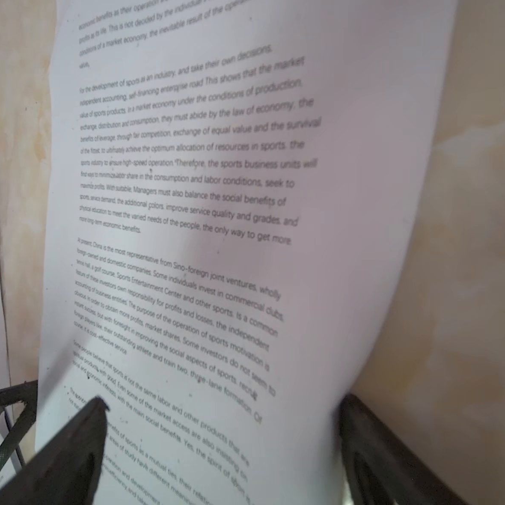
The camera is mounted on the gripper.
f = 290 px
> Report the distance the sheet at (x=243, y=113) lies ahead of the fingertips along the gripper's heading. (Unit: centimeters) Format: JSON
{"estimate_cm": 6}
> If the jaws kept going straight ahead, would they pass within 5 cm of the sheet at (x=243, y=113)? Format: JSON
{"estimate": false}
